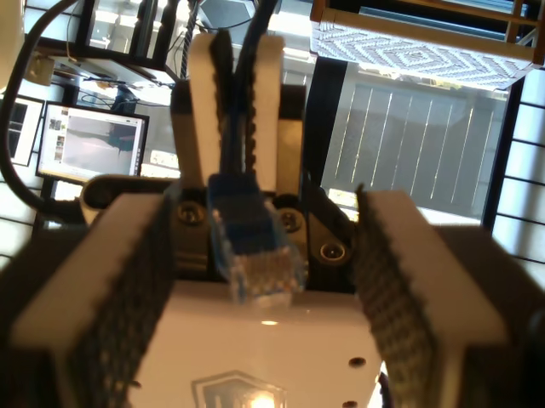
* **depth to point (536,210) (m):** 2.3
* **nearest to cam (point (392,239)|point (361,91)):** point (392,239)
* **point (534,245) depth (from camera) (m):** 2.3
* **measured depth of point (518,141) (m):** 2.3
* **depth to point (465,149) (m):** 2.3
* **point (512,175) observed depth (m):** 2.3
